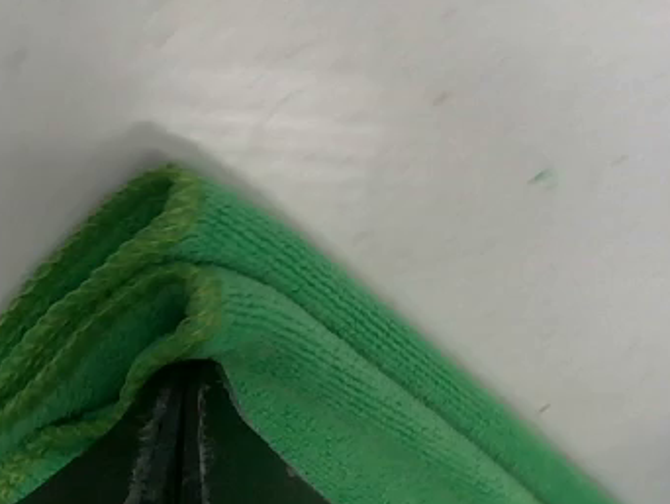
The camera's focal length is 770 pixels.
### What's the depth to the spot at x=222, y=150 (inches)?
5.2in

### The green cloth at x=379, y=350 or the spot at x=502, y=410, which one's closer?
the green cloth at x=379, y=350

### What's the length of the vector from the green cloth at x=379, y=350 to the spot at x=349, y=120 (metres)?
0.052m

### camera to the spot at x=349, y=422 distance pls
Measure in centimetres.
16.9cm

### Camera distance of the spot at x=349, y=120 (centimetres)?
13.9cm

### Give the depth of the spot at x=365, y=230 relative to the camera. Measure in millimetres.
153mm

